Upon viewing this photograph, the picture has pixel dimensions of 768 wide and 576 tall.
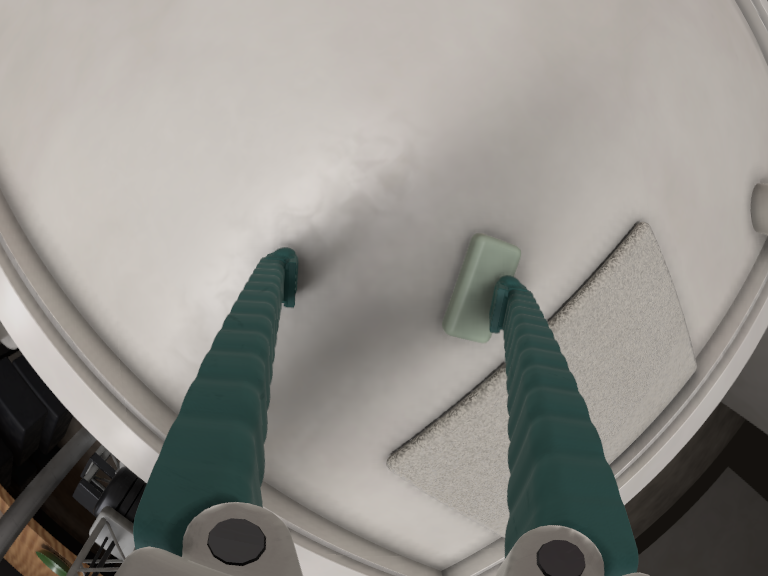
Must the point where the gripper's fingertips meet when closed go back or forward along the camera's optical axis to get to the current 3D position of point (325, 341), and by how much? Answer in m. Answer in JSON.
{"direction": "forward", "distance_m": 0.023}

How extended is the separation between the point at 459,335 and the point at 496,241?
93 mm

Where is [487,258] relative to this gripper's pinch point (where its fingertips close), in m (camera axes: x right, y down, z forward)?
(0.082, -0.025, -0.010)

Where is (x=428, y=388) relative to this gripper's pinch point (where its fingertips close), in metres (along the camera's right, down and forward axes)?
(0.037, 0.107, 0.046)

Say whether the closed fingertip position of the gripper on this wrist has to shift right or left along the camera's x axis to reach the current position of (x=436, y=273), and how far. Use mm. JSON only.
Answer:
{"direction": "right", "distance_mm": 39}

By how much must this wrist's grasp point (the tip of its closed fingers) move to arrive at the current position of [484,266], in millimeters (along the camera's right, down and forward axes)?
(79, -18, -9)

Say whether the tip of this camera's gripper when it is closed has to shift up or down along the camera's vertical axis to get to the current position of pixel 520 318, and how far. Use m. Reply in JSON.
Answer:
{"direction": "down", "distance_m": 0.019}

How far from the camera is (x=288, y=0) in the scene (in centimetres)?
23.8

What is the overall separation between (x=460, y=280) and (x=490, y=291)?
3.0 centimetres

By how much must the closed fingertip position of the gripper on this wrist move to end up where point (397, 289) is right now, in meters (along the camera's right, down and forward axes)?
(0.002, 0.002, 0.016)

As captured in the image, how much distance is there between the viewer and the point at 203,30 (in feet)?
0.776

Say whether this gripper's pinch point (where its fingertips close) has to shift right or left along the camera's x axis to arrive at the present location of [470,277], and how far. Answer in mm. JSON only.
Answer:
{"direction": "right", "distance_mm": 66}

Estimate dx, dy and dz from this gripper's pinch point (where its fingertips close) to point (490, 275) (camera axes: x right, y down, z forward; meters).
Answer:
(0.086, -0.010, -0.006)

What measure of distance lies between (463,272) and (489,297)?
0.034 m

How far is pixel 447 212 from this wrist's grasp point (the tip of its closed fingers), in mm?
84

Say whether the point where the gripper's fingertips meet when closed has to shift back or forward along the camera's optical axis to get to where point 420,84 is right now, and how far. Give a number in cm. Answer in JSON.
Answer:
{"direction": "back", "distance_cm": 3.0}

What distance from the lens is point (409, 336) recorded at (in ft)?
1.089

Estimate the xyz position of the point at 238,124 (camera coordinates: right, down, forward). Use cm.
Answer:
(-13.3, -14.9, 26.8)

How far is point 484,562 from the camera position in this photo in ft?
1.375

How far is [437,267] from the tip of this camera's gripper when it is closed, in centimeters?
4.6
